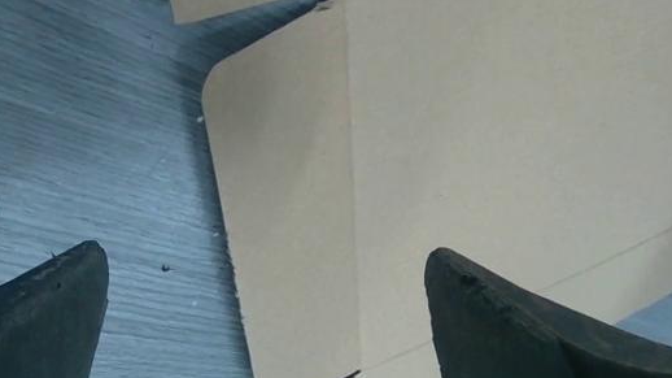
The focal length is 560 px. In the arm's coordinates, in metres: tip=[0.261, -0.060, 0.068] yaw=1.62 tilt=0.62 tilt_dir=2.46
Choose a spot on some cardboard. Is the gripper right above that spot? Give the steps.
Cardboard: at (542, 87)
Spot straight below the gripper: (197, 180)
Error right in the picture ≈ 0.156 m
Error up in the picture ≈ 0.018 m
Picture right, in the arm's axes = (cos(yaw), sin(yaw)) = (cos(1.62), sin(1.62)) = (-0.049, 0.999)
Picture up, in the arm's axes = (-sin(yaw), cos(yaw)) = (-0.999, -0.049)
Move = error right × picture right + error up × picture up = 0.156 × (-0.049, 0.999) + 0.018 × (-0.999, -0.049) = (-0.026, 0.155) m
Target = tip + move = (0.261, -0.060) + (-0.026, 0.155) = (0.235, 0.095) m
Length of the move = √((-0.026)² + 0.155²) = 0.157 m
Lined up (within 0.02 m)? 0.157 ≥ 0.02, so no
